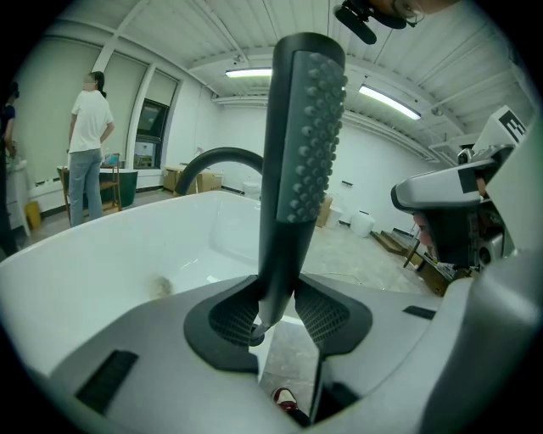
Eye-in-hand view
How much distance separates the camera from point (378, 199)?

about 107.4 in

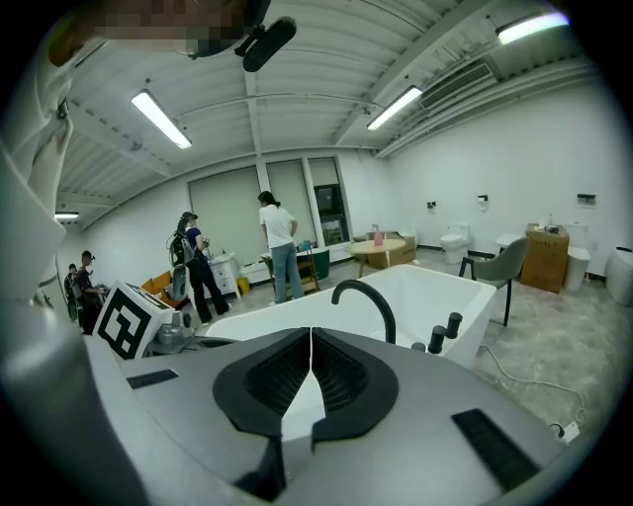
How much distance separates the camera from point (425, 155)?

about 92.7 in

